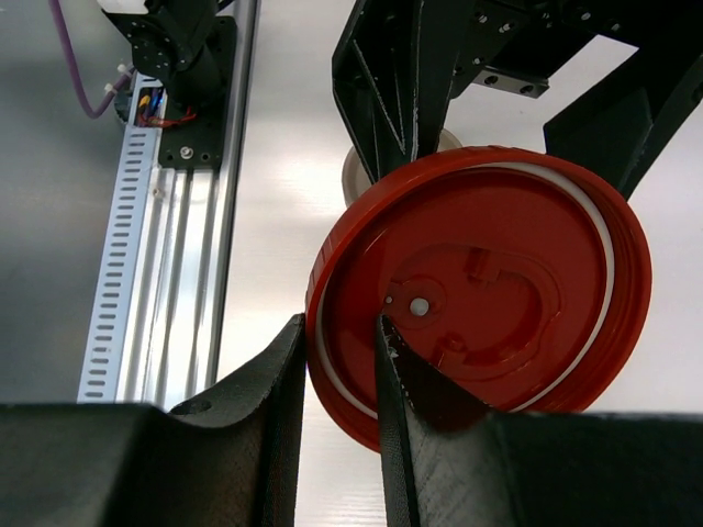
**Question:** Which is the more faraway one, the spot at pixel (97,389) or the red lid seen at (483,295)?
**Answer:** spot at pixel (97,389)

**Question:** Range to the spot at pixel (487,220)? Answer in m. No need to be exact. Number only.
**Answer:** 0.14

**Question:** What depth would a depth sensor at the camera report for the spot at pixel (244,505)? Answer in m. No need to be exact. Number only.
**Answer:** 0.06

